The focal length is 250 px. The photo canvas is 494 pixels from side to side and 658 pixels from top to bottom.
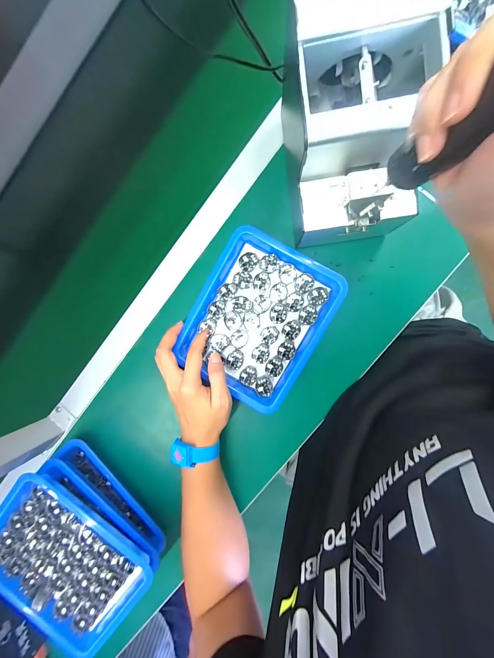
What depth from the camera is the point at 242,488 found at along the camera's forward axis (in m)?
0.394

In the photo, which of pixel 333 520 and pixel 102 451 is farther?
pixel 102 451

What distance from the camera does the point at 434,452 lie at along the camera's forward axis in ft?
0.621

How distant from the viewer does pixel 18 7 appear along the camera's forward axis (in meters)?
0.505

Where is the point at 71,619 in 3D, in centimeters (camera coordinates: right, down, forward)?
(-24.1, 39.8, 34.9)

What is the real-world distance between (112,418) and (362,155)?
20.37 inches

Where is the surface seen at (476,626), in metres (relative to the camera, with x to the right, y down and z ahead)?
(0.115, 0.149, 0.128)

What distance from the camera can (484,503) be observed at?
0.482 ft

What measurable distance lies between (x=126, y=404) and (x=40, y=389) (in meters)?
0.167

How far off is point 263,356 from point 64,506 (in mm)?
335

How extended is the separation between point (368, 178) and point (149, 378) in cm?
40.8

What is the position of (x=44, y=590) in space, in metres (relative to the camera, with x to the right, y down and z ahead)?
(-0.274, 0.356, 0.346)

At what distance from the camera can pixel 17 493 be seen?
1.127 feet

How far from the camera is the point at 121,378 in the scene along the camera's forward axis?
421 mm

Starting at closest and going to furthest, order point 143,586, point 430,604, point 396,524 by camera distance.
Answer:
point 430,604, point 396,524, point 143,586

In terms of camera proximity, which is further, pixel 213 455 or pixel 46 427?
pixel 46 427

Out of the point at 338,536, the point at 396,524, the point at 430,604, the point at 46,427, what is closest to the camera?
the point at 430,604

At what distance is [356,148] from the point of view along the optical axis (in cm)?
26.9

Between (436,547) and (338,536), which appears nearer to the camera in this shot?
(436,547)

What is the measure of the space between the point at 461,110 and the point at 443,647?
0.903 feet

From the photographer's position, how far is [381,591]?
0.154 metres

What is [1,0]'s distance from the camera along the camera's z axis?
0.474m

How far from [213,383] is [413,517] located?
22.6cm
